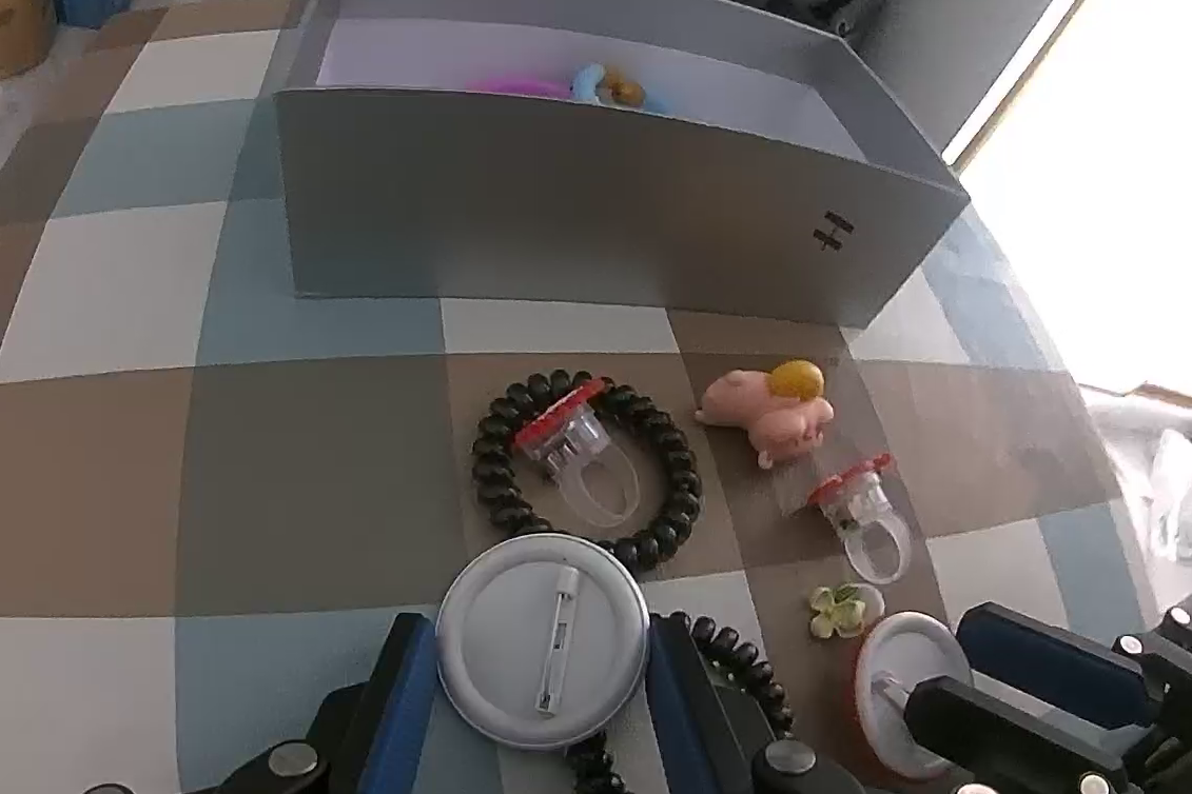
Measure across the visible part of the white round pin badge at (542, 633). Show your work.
True size ≈ 4.2 cm
Edge pixels: (534, 534), (553, 751)
Apparent size = √((553 - 534)² + (751 - 534)²) = 218 px
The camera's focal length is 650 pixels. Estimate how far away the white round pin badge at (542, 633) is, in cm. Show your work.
Depth = focal length · true size / apparent size = 650 · 4.2 / 218 = 12.5 cm
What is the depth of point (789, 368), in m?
0.15
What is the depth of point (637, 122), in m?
0.12
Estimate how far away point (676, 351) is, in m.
0.17
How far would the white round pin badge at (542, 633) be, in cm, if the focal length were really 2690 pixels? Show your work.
Depth = focal length · true size / apparent size = 2690 · 4.2 / 218 = 51.8 cm
